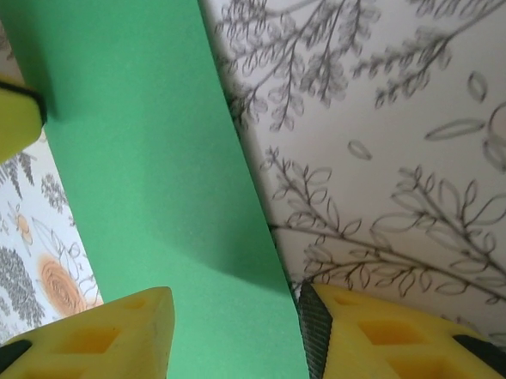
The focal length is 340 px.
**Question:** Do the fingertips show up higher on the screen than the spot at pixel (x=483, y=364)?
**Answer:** Yes.

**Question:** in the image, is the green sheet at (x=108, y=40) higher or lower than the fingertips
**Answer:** Higher.

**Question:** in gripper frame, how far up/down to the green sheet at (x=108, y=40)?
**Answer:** 6.5 cm up.

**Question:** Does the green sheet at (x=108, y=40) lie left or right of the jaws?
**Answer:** Left.

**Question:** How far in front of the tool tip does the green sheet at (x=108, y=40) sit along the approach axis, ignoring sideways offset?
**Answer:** 4.5 cm.

